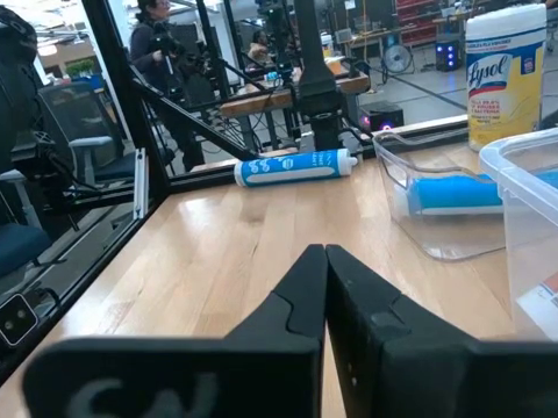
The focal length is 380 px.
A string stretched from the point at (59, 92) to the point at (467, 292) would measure 2720 mm.
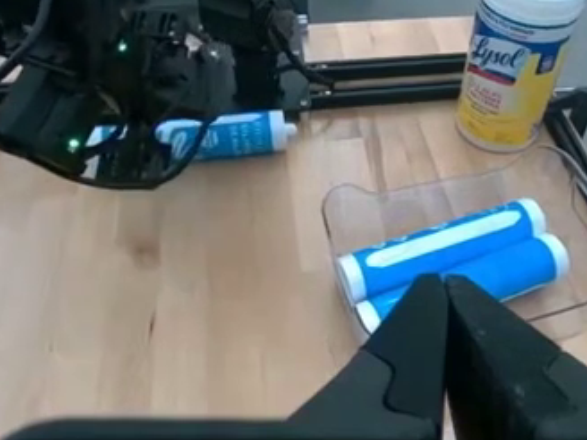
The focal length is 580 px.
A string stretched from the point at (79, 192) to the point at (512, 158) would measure 505 mm.
